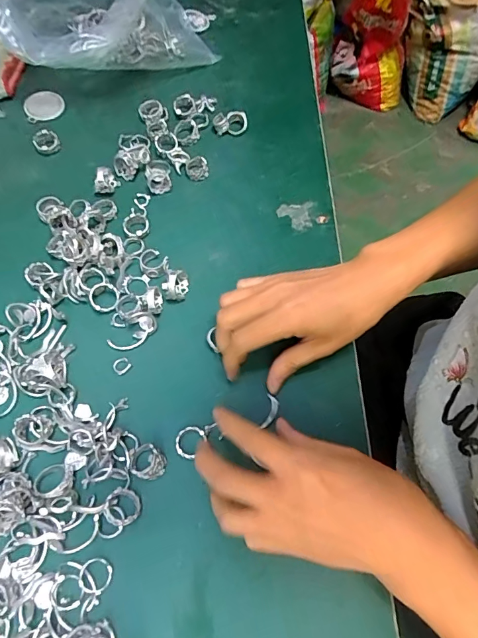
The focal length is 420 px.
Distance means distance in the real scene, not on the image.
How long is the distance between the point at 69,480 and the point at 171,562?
8.7 centimetres

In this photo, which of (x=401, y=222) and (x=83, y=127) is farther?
(x=401, y=222)

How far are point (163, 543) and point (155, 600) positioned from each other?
3.3 cm

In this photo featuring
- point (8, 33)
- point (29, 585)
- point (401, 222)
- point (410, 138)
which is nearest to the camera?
point (29, 585)

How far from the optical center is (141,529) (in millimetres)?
266

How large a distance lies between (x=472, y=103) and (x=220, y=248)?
1.692 meters

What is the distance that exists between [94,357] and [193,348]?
77 millimetres

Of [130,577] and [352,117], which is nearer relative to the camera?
[130,577]

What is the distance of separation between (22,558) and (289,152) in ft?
1.355

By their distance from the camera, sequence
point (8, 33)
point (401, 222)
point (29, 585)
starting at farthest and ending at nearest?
point (401, 222) → point (8, 33) → point (29, 585)

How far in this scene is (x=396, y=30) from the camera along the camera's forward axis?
4.788 ft

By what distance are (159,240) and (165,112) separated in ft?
0.536

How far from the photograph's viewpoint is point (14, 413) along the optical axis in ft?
0.997

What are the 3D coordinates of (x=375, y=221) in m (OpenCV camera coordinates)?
(0.441, -0.307, 1.368)

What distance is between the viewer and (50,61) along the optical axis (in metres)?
0.433

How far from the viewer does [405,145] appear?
1.574 meters

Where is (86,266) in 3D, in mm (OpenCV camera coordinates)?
(-129, -42, 359)

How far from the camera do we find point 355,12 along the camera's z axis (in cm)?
144.6

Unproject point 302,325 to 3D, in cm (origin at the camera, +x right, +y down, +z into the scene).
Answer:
(4.3, 0.5, 27.7)

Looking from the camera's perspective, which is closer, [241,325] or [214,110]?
[241,325]

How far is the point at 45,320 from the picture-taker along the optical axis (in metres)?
0.339

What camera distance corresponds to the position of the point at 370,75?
5.174 feet

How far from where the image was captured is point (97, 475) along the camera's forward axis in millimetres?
281
